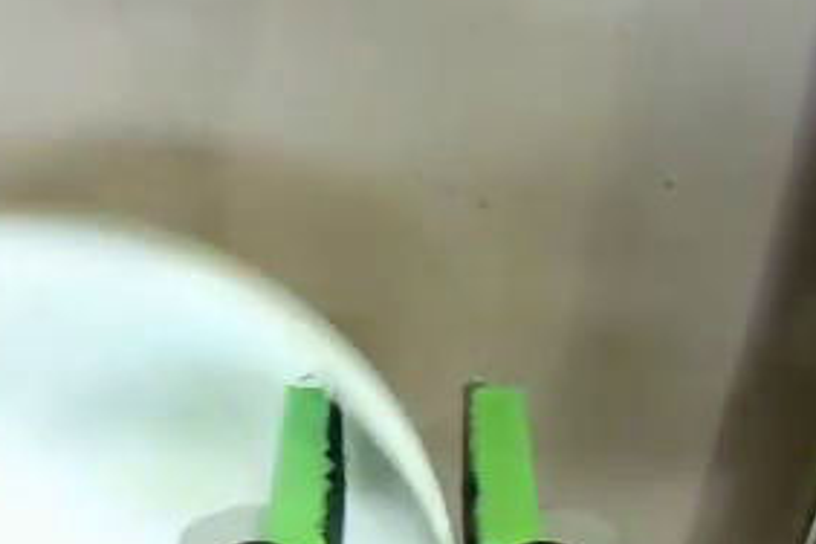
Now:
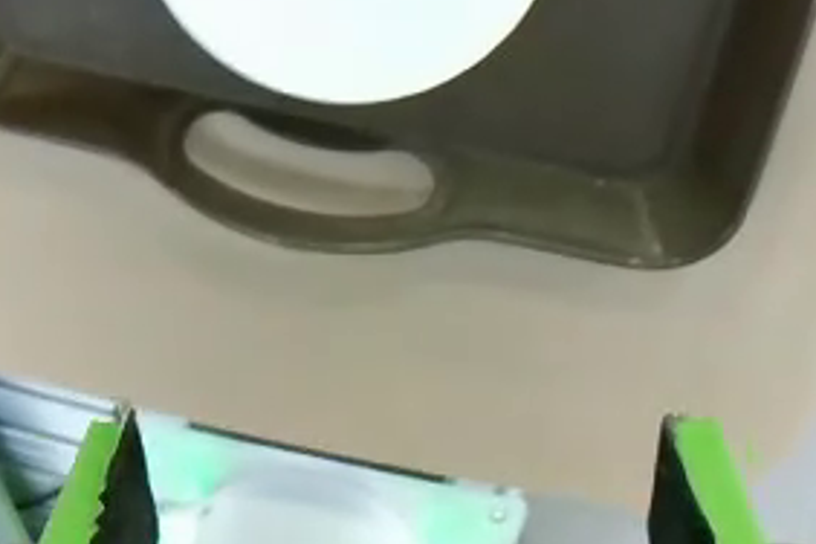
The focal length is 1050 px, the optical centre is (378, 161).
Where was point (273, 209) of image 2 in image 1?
out of view
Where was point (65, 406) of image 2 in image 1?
out of view
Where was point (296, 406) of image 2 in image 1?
out of view
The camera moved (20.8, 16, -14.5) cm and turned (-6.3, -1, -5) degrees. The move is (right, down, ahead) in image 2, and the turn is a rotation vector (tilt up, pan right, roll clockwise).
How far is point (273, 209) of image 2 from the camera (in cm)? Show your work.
In image 1: out of view, so can't triangulate
Estimated depth ≈ 33.8 cm
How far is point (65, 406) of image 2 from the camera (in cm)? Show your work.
In image 1: out of view, so can't triangulate
Estimated depth ≈ 59.8 cm
